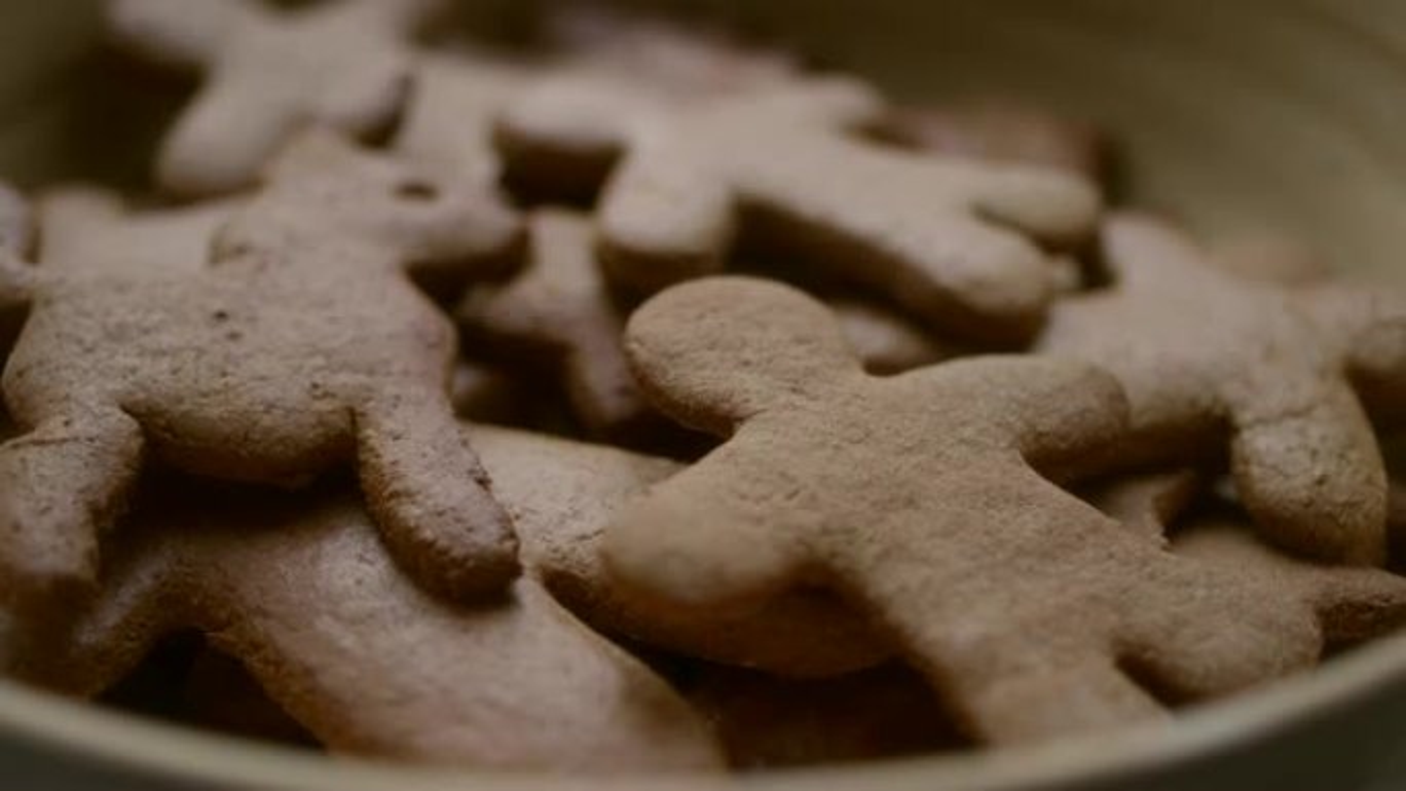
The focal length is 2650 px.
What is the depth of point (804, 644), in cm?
26.7
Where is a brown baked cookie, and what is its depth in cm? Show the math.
Position in the image: (930, 518)
Endpoints: (634, 364), (1306, 666)
Size in the image = √((1306 − 634)² + (666 − 364)²) = 737 px
Actual size ≈ 7.5 cm
Distance = focal length × actual size ÷ size in the image = 2650 × 7.5 ÷ 737 = 27.0 cm
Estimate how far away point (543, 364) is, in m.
0.318
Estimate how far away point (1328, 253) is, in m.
0.363
